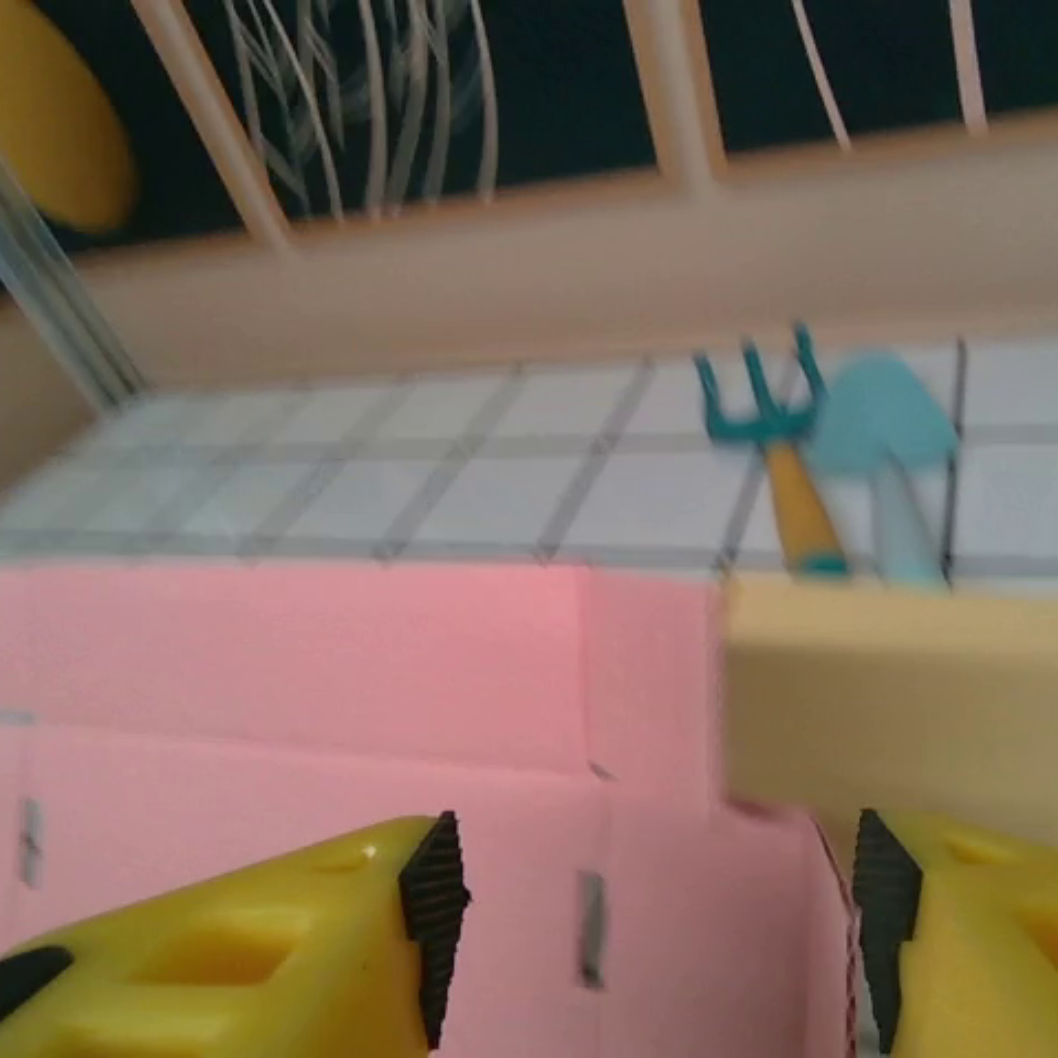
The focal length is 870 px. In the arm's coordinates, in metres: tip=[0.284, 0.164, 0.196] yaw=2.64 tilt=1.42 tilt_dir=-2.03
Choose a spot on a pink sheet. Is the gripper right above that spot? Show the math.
Pink sheet: pixel (311, 684)
Going straight down, the gripper lands: below the picture
Offset right in the picture ≈ -0.080 m
Offset up in the picture ≈ 0.073 m
Picture right, in the arm's axes = (cos(yaw), sin(yaw)) = (cos(2.64), sin(2.64)) = (-0.877, 0.481)
Picture up, in the arm's axes = (-sin(yaw), cos(yaw)) = (-0.481, -0.877)
Move = offset right × picture right + offset up × picture up = -0.080 × (-0.877, 0.481) + 0.073 × (-0.481, -0.877) = (0.035, -0.103) m
Target = tip + move = (0.284, 0.164) + (0.035, -0.103) = (0.319, 0.061) m
Distance to move = √(0.035² + (-0.103)²) = 0.109 m
Lined up (within 0.02 m)? 0.109 ≥ 0.02, so no
